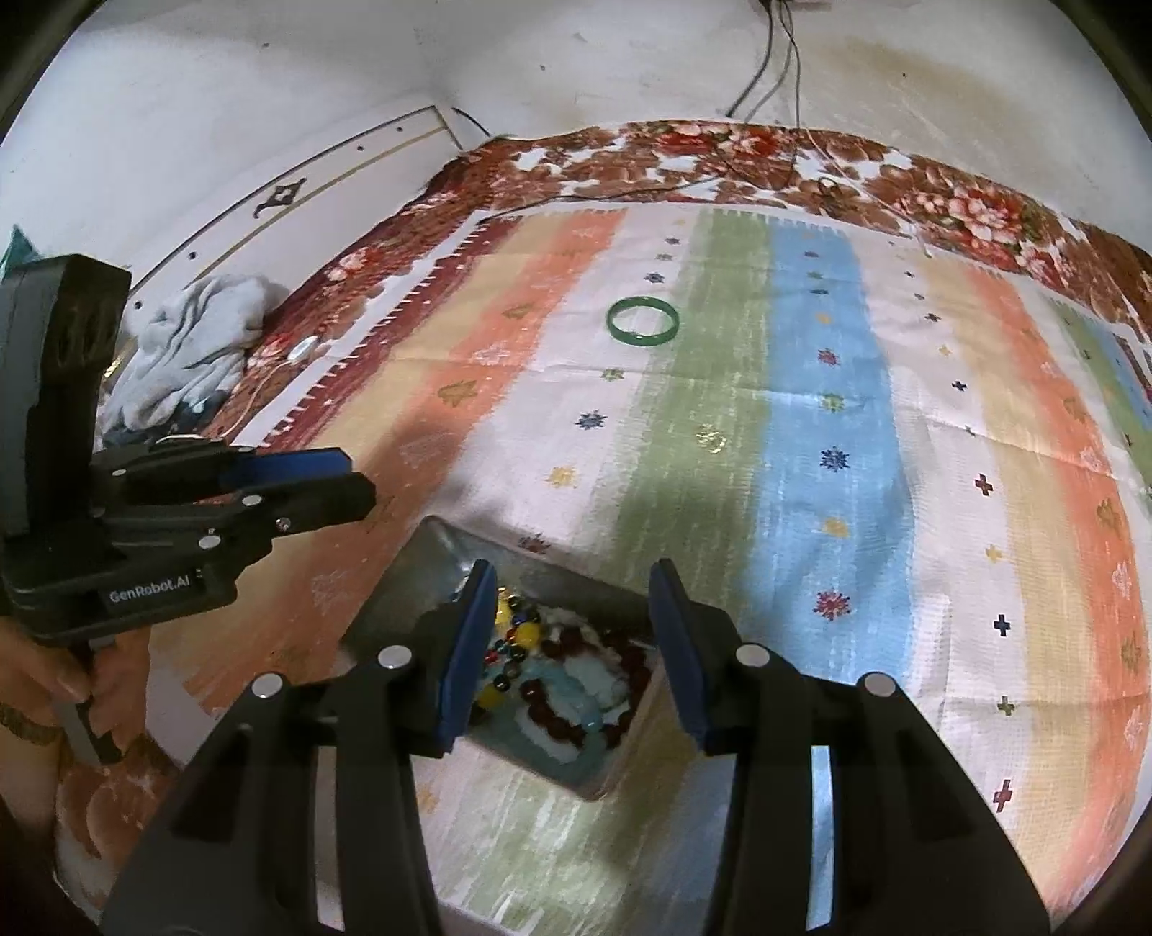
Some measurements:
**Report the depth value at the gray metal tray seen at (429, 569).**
~23.6 cm

